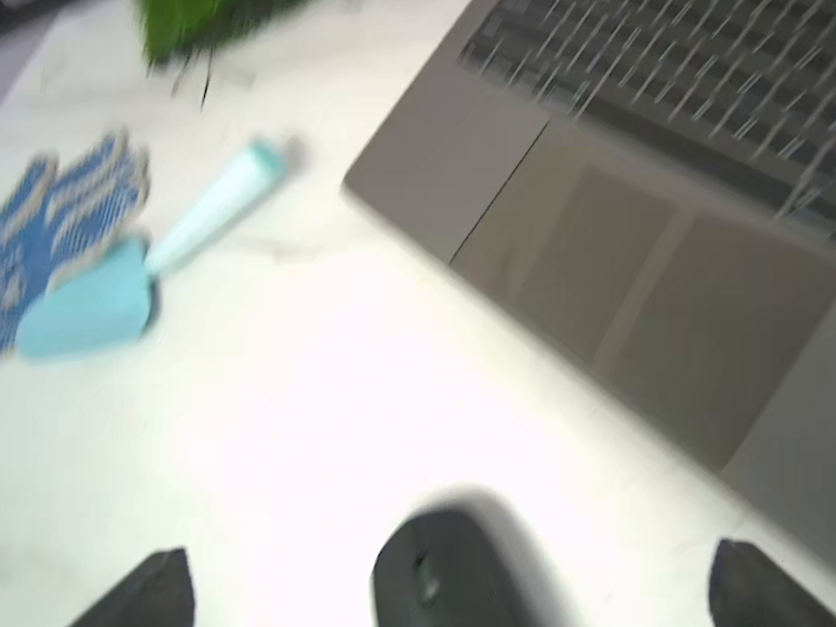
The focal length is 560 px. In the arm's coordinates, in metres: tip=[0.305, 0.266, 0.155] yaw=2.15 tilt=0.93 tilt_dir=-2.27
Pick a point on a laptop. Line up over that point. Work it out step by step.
Laptop: at (816, 129)
Where the gripper would land: (575, 548)
Error right in the picture ≈ 0.110 m
Error up in the picture ≈ 0.146 m
Picture right, in the arm's axes = (cos(yaw), sin(yaw)) = (cos(2.15), sin(2.15)) = (-0.547, 0.837)
Picture up, in the arm's axes = (-sin(yaw), cos(yaw)) = (-0.837, -0.547)
Move = error right × picture right + error up × picture up = 0.110 × (-0.547, 0.837) + 0.146 × (-0.837, -0.547) = (-0.182, 0.012) m
Goal = tip + move = (0.305, 0.266) + (-0.182, 0.012) = (0.123, 0.278) m
Length of the move = √((-0.182)² + 0.012²) = 0.182 m
Lined up already (within 0.02 m)? 0.182 ≥ 0.02, so no
